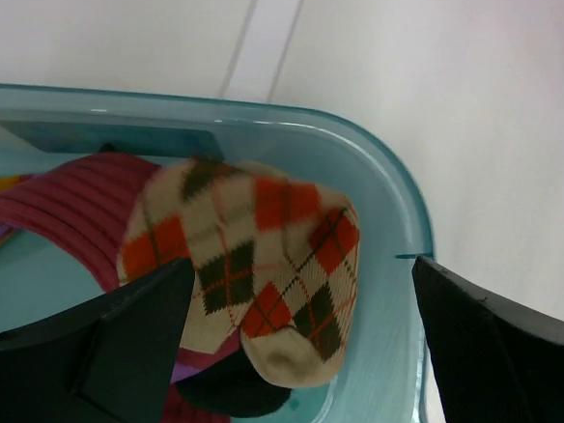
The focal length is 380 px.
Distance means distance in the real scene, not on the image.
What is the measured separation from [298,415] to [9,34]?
0.347 meters

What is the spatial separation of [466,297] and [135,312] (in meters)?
0.089

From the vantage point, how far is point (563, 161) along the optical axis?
286 mm

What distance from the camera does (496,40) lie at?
293mm

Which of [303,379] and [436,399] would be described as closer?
[303,379]

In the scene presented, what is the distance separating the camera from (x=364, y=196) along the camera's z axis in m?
0.214

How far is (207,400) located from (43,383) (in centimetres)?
20.3

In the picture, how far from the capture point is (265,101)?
27.3 cm

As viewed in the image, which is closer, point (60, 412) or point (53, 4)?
point (60, 412)

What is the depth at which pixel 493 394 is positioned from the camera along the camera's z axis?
83 millimetres

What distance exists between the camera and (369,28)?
291 mm

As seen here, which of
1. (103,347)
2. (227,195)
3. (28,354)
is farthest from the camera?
(227,195)

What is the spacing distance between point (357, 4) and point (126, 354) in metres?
0.295

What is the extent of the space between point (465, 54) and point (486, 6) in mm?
45

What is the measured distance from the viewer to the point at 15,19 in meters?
0.286

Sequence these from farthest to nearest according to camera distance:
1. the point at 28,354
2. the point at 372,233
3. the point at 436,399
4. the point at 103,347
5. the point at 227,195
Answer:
1. the point at 436,399
2. the point at 372,233
3. the point at 227,195
4. the point at 103,347
5. the point at 28,354

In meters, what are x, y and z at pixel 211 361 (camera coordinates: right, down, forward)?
(-0.045, 0.098, 0.244)

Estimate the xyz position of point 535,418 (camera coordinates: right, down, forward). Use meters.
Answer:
(0.048, 0.039, 0.068)

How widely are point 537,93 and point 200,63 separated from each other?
0.865ft

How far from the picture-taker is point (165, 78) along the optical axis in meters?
0.284

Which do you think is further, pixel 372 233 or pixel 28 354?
pixel 372 233

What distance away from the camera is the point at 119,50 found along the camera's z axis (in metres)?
0.285

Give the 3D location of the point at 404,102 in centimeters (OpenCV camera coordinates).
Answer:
(9.4, -8.3, 28.7)
